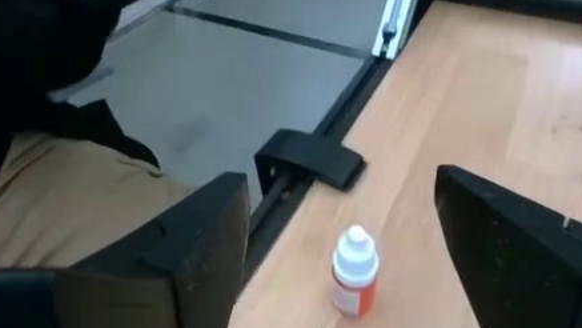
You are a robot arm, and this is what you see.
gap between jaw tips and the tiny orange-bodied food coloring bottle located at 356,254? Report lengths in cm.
Approximately 6.5 centimeters.
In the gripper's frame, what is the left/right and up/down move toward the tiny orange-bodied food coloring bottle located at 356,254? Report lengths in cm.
Right: 0.9 centimeters; down: 5.3 centimeters.
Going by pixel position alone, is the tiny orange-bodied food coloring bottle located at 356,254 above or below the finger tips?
Below.
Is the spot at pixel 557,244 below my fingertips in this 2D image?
Yes.
